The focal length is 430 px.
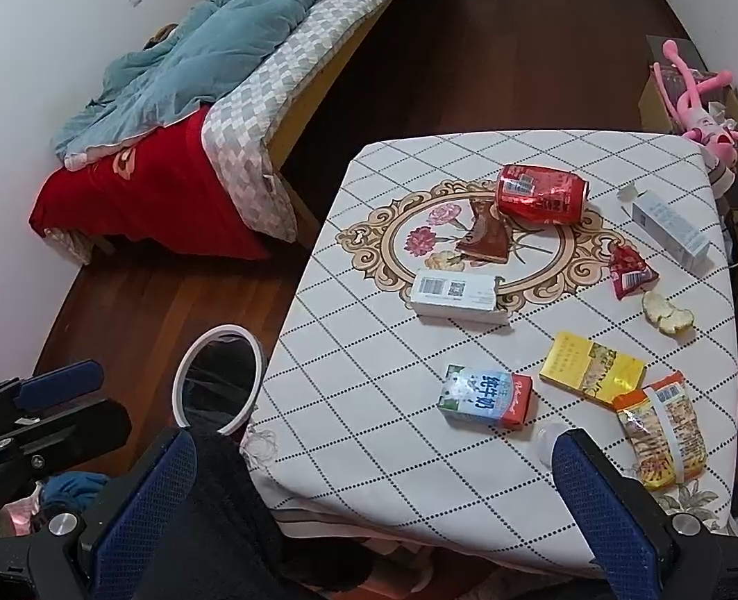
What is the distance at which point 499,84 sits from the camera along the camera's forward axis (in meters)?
1.363

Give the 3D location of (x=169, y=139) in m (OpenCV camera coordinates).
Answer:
(-0.529, -0.427, 1.000)

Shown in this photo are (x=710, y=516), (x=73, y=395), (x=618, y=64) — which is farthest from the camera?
(x=618, y=64)

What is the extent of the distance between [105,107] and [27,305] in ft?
3.315

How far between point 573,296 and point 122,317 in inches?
65.62

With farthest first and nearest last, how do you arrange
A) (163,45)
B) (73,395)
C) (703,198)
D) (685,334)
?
(163,45) → (703,198) → (685,334) → (73,395)

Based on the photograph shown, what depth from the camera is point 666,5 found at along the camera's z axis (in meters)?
1.308

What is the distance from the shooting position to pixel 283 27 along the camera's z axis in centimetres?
108.2

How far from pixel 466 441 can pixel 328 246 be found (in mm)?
349

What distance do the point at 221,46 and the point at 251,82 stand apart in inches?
6.00

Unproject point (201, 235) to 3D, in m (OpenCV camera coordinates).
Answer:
(-0.510, -0.199, 1.232)

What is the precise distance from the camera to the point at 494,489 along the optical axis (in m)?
0.373

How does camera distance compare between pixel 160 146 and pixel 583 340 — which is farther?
pixel 160 146

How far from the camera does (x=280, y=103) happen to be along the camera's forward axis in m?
0.926

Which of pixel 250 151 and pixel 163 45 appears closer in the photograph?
pixel 250 151

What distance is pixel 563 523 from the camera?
1.081ft

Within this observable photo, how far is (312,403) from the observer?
506 millimetres

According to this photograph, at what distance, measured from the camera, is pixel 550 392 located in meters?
0.401

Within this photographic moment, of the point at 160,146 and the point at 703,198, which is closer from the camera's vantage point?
the point at 703,198

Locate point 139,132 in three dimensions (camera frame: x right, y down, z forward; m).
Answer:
(-0.674, -0.493, 1.064)

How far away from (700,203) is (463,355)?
37.3 centimetres

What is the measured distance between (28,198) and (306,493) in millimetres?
2031

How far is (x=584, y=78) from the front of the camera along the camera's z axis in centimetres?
123.0
